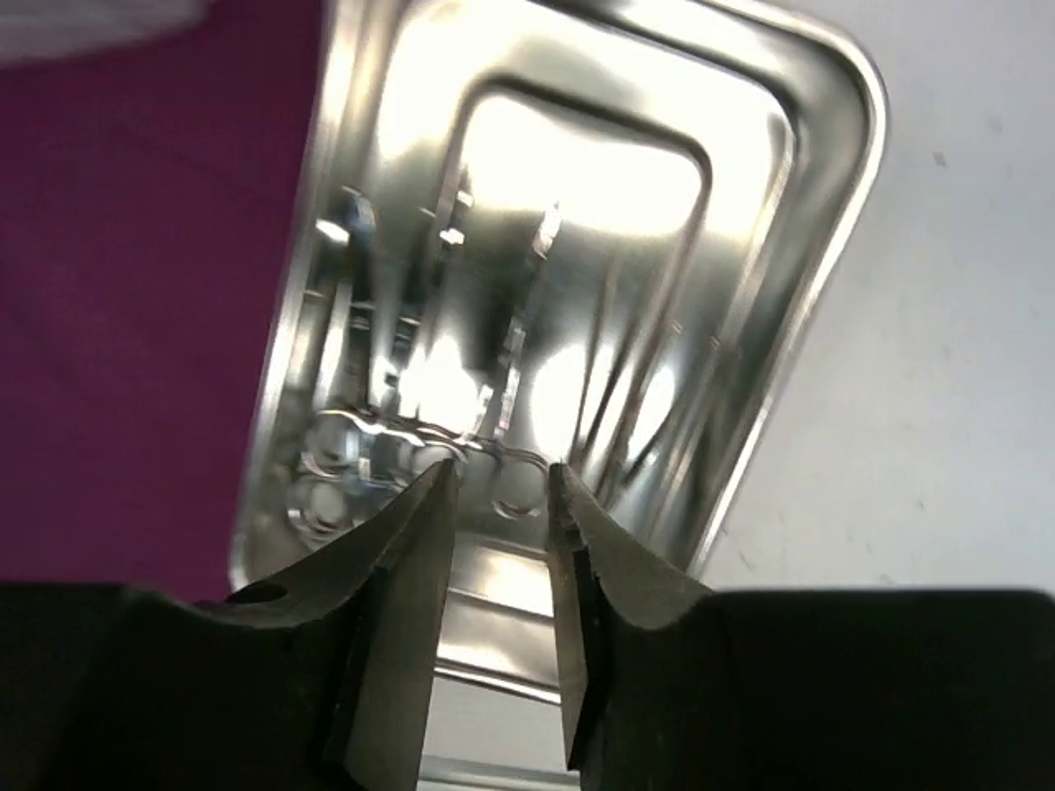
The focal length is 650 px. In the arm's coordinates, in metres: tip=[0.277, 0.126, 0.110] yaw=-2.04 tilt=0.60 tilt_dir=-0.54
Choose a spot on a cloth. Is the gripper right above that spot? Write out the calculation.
Cloth: pixel (152, 157)
Spot straight below the gripper: (499, 372)
Error right in the image ≈ -0.118 m
Error up in the image ≈ 0.076 m
Image right, in the arm's axes = (cos(yaw), sin(yaw)) = (cos(-2.04), sin(-2.04)) = (-0.452, -0.892)
Image up, in the arm's axes = (-sin(yaw), cos(yaw)) = (0.892, -0.452)
Move = error right * image right + error up * image up = -0.118 * (-0.452, -0.892) + 0.076 * (0.892, -0.452) = (0.121, 0.071) m
Goal = tip + move = (0.277, 0.126) + (0.121, 0.071) = (0.398, 0.197) m
Distance to move = sqrt(0.121^2 + 0.071^2) = 0.140 m
Lined up (within 0.02 m)? 0.140 >= 0.02, so no
